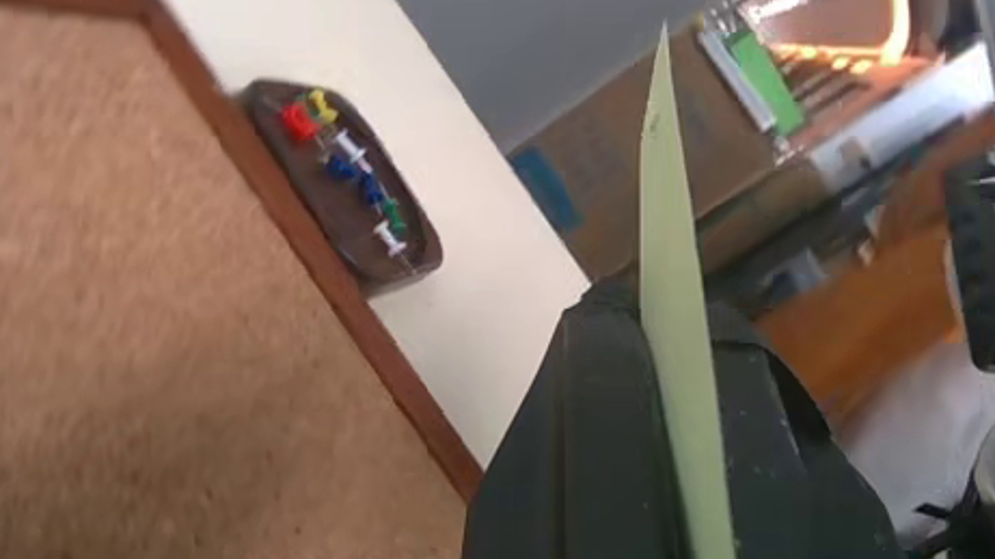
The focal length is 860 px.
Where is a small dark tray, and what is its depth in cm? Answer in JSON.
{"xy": [339, 186], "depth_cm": 32.9}
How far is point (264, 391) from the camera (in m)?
0.222
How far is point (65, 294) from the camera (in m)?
0.184
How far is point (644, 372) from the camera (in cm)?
7.1
